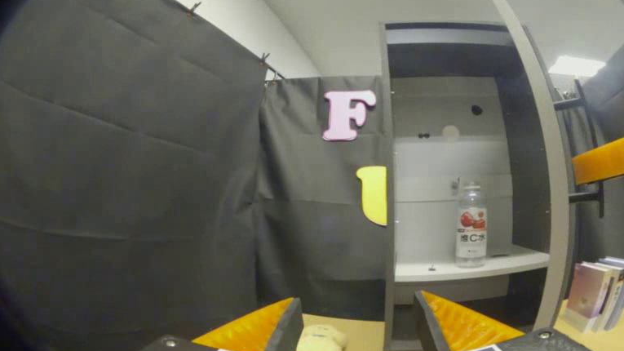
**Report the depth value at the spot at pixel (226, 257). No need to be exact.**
Roughly 479 millimeters.

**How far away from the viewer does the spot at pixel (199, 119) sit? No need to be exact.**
Roughly 438 millimeters.

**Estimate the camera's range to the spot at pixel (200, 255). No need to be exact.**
Roughly 432 millimeters.

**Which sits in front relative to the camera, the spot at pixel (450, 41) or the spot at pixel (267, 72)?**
The spot at pixel (450, 41).

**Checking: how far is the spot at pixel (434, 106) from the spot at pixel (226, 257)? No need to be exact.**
Roughly 471 millimeters.

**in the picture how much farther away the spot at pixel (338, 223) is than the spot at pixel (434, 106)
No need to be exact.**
Roughly 211 millimeters.

